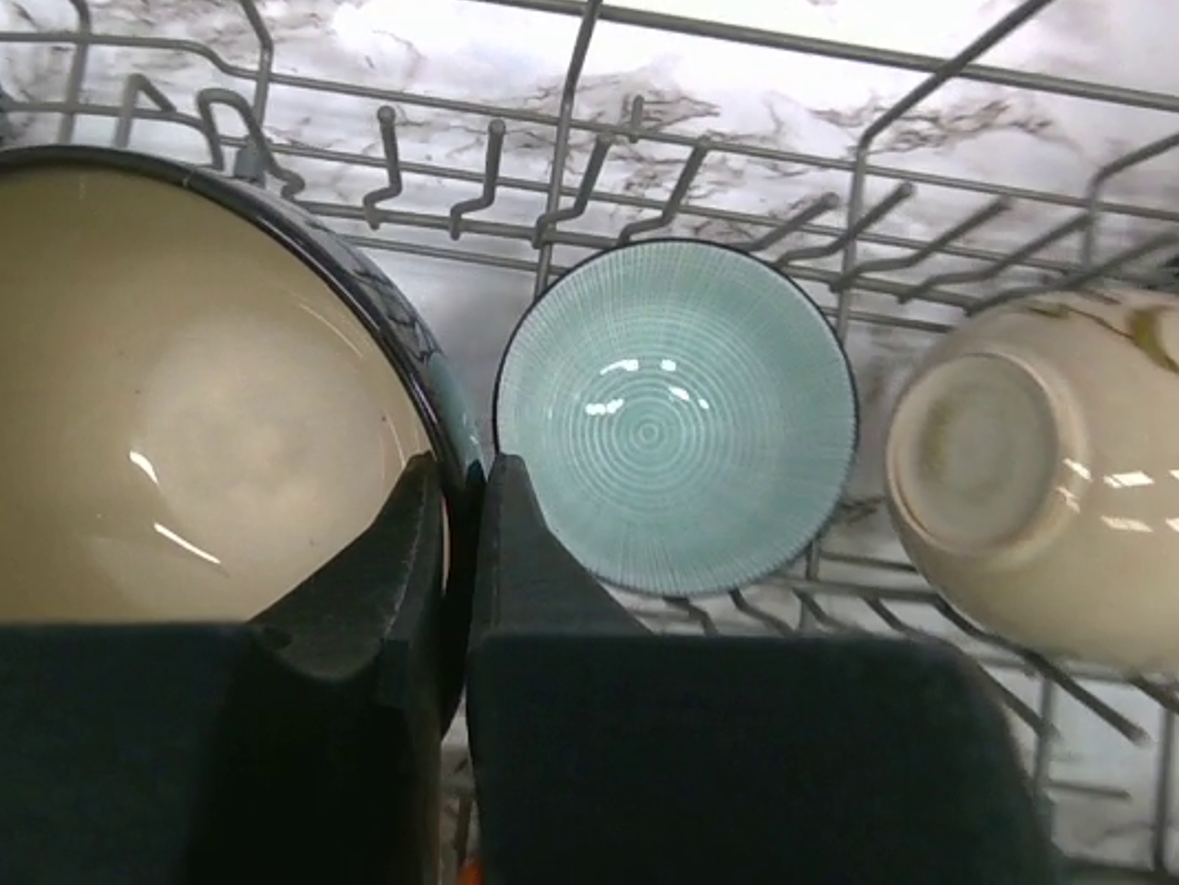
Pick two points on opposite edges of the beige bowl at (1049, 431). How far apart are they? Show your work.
Real size ≈ 9.9 cm
Edges: (1047, 296), (1047, 649)
Apparent size = 649 − 296 = 353 px
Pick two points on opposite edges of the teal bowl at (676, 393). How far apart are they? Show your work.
Real size ≈ 11.1 cm
Edges: (583, 266), (782, 565)
Apparent size = √((782 − 583)² + (565 − 266)²) = 359 px
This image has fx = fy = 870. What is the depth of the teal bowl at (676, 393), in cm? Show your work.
Depth = focal length × real size / apparent size = 870 × 11.1 / 359 = 26.9 cm
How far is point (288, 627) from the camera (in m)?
0.078
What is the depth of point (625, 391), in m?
0.295
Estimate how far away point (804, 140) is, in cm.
35.8
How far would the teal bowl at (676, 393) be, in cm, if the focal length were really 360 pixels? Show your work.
Depth = focal length × real size / apparent size = 360 × 11.1 / 359 = 11.1 cm
